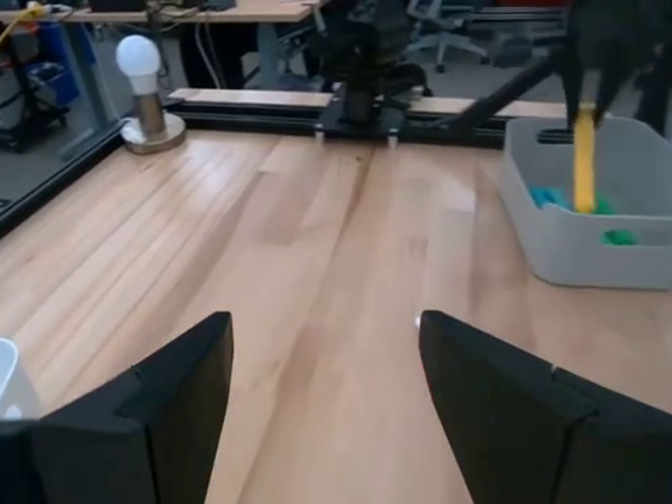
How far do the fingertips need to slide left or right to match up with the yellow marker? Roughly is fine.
10 in to the right.
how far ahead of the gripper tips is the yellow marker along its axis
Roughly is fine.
11 in.
